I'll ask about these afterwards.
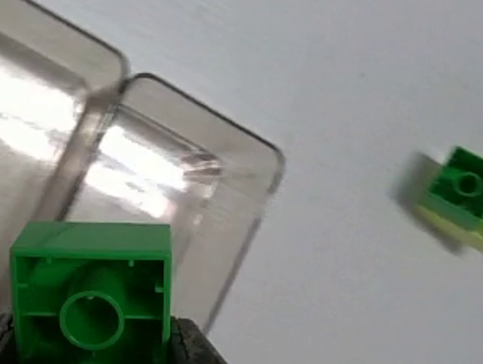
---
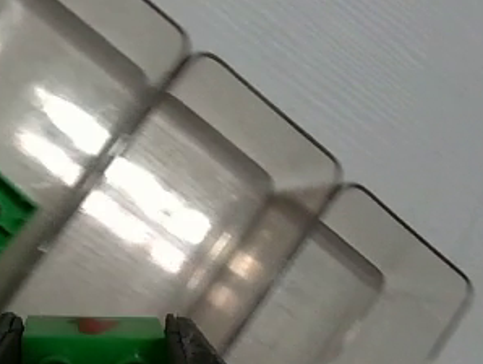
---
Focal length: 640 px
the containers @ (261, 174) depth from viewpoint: 0.32 m.
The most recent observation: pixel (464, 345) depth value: 0.36 m.
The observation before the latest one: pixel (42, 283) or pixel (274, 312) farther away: Pixel (274, 312).
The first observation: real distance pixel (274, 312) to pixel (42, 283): 0.24 m.
